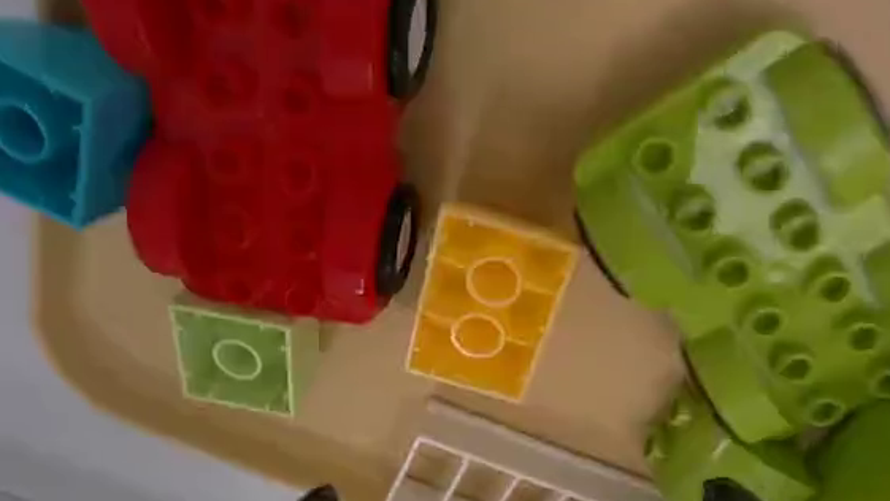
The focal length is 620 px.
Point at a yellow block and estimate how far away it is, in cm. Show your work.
Pixel: (489, 287)
Edges: (423, 284), (549, 322)
Size in pixels = sqrt((549 - 423)**2 + (322 - 284)**2) = 132 px
Physical size ~ 3.1 cm
Distance = focal length * physical size / size in pixels = 620 * 3.1 / 132 = 14.6 cm
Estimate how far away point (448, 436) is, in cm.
18.5
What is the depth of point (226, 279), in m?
0.147
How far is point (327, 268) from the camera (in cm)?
13.7
